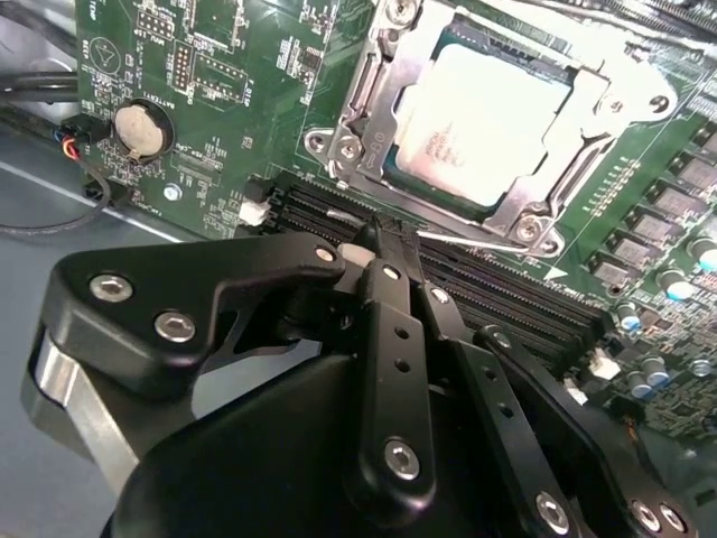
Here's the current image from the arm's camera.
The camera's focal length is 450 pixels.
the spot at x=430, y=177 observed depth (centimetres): 15
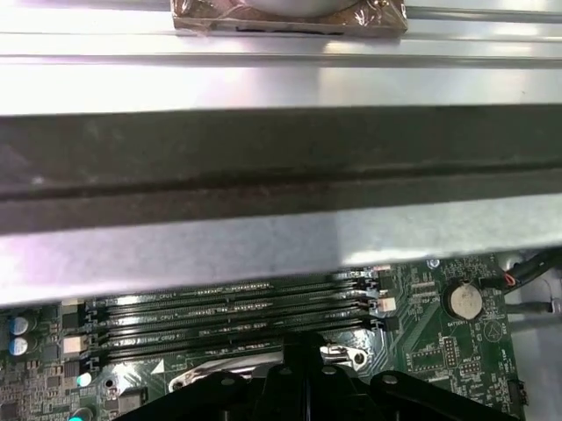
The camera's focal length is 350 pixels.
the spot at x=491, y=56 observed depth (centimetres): 26
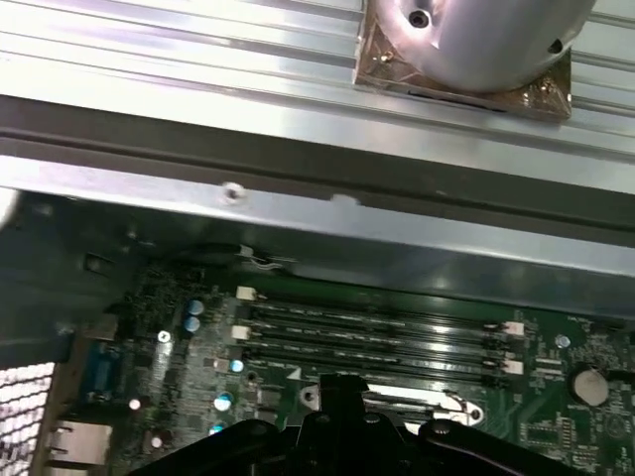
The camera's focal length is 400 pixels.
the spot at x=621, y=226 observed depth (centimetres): 8
